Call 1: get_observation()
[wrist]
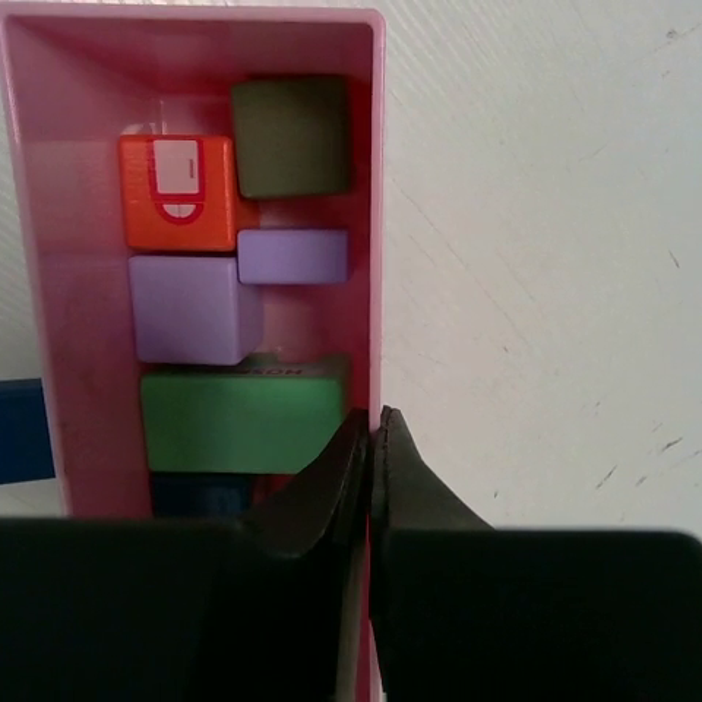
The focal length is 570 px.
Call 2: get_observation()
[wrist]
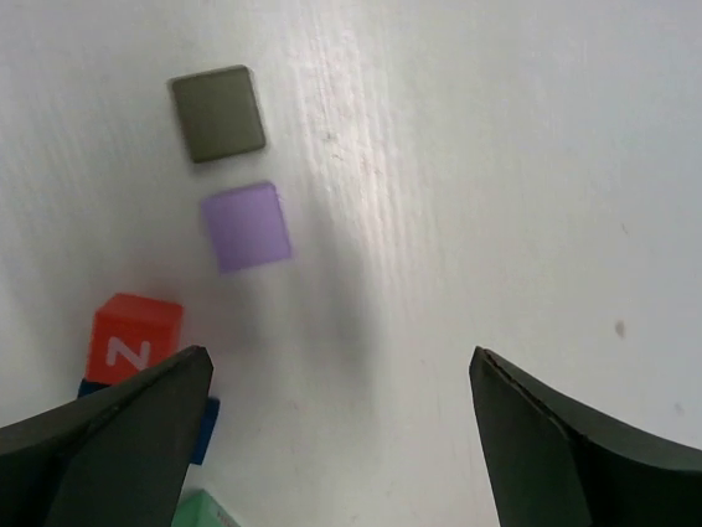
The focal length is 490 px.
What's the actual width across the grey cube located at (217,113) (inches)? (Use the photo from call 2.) Roughly 1.1 inches.
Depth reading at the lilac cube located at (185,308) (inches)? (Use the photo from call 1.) 6.1 inches from the camera.
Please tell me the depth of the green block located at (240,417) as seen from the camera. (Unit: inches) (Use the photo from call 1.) Estimated at 6.4 inches.
